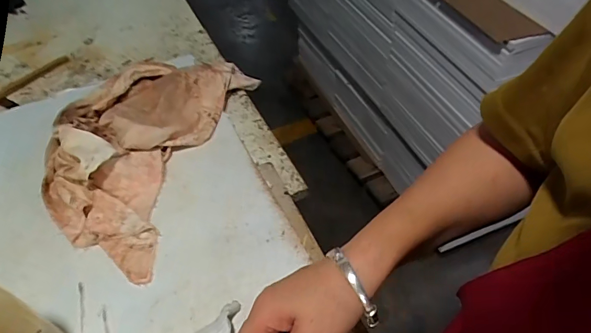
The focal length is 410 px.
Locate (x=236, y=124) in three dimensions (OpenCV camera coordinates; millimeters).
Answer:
(-89, -63, 627)

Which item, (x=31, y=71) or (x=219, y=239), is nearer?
(x=219, y=239)

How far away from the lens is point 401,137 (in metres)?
1.335

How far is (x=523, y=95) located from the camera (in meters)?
0.293

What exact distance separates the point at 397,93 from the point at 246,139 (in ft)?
2.345

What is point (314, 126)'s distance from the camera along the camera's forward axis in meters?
1.837

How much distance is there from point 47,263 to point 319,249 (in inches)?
12.01

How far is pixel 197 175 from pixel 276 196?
11.4 centimetres

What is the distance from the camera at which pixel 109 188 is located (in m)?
0.521

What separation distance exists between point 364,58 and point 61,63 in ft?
2.844

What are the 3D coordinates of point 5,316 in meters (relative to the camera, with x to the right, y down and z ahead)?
(-0.219, 0.113, 0.314)

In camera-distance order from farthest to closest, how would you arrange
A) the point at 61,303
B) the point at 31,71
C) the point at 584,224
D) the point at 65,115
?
the point at 31,71 → the point at 65,115 → the point at 61,303 → the point at 584,224

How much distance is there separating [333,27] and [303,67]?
594 millimetres

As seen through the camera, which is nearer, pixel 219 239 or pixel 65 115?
pixel 219 239

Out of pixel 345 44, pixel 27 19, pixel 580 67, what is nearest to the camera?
pixel 580 67

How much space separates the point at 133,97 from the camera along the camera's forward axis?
2.029ft

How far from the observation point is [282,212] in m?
0.499

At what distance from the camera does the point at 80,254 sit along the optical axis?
471mm

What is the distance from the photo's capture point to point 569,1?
0.681m

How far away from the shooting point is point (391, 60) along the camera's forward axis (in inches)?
46.08

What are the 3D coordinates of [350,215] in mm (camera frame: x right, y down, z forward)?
(210, 186, 1577)

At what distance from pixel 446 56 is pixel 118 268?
0.842 m
